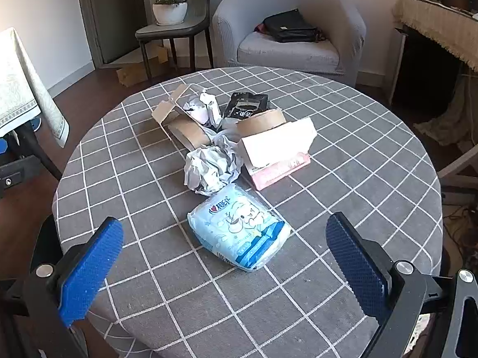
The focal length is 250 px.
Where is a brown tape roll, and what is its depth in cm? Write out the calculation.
Pixel: (259, 119)
Opposite edges: (237, 130), (283, 115)
Span in the image = sqrt((283 - 237)^2 + (130 - 115)^2) = 48 px
Real span ≈ 5.4 cm
Distance = focal length * real span / span in the image = 250 * 5.4 / 48 = 28.1 cm
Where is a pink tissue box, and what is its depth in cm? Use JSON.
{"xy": [276, 150], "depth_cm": 22.8}
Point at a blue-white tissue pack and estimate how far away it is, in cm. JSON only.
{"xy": [240, 232], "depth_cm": 18.4}
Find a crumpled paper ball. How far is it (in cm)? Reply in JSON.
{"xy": [210, 168], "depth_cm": 23.1}
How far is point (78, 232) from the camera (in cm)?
20.9
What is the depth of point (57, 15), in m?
1.66
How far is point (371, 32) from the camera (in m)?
1.37
